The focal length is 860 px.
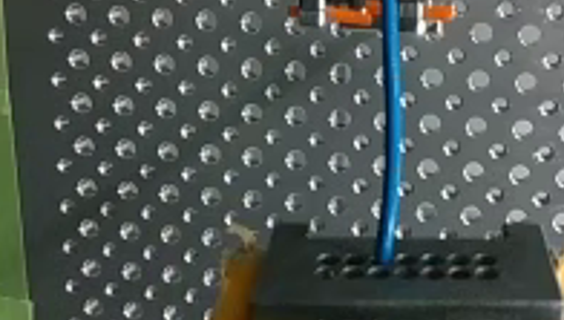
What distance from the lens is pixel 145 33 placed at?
1.296 feet

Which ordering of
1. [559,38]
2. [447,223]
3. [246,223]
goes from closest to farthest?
[559,38] < [447,223] < [246,223]

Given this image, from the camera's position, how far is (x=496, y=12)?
352mm

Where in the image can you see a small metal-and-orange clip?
[375,15]

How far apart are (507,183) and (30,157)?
22.2cm

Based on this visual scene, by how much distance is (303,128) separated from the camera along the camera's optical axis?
38.6 cm

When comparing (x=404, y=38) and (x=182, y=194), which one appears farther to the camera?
(x=182, y=194)

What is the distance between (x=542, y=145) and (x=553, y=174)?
0.014m

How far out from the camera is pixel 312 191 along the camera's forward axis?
392 mm

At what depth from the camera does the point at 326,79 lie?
14.87 inches

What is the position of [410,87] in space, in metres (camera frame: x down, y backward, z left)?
(-0.031, -0.368, -0.055)

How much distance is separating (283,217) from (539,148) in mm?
120

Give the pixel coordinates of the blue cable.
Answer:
(392, 59)

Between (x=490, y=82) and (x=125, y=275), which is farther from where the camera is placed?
(x=125, y=275)

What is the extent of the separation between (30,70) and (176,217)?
0.307ft

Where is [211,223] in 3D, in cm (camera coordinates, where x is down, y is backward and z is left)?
(2.9, -40.8, 3.2)

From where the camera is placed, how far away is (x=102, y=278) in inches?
16.96

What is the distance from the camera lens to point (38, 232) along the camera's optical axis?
0.434 metres

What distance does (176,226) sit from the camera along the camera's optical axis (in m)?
0.413
